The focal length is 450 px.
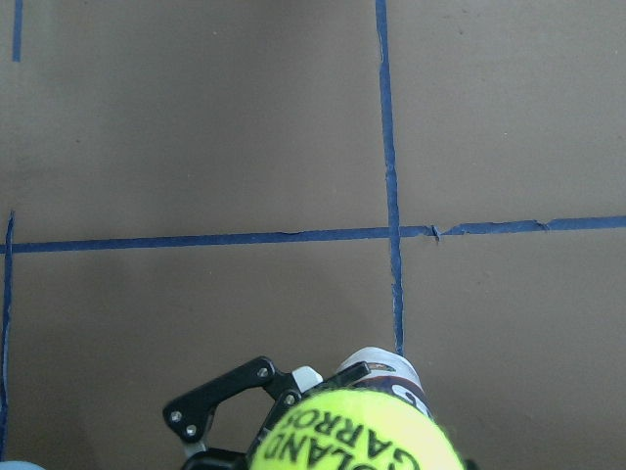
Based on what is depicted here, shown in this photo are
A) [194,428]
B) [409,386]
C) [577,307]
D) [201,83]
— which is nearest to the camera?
[194,428]

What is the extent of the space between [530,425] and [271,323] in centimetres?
24.5

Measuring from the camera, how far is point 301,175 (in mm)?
439

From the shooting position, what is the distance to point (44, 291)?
0.468 meters

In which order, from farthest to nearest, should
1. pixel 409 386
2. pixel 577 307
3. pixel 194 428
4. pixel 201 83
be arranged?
pixel 201 83, pixel 577 307, pixel 409 386, pixel 194 428

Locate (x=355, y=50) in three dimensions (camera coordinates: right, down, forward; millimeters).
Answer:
(40, -179, 442)

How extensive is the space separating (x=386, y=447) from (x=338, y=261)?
29.9 centimetres

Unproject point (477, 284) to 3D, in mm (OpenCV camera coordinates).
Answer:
(147, 46, 406)

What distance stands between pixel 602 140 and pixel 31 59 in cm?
58.4

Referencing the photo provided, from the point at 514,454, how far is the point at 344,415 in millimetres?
329

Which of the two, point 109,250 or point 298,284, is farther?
point 109,250

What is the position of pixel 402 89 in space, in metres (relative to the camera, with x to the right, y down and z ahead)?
(0.084, -0.137, 0.432)

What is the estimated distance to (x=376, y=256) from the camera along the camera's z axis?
0.422 metres

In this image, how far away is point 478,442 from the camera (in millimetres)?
395

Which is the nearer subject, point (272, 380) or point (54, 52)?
point (272, 380)

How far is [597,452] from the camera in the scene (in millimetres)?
380

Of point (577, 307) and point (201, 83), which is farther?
point (201, 83)

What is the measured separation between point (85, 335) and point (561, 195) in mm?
475

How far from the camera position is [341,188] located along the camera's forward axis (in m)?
0.432

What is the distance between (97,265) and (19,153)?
0.156 meters

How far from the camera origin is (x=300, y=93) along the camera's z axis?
0.446m

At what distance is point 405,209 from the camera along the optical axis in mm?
421

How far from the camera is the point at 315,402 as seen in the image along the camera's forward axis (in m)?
0.144
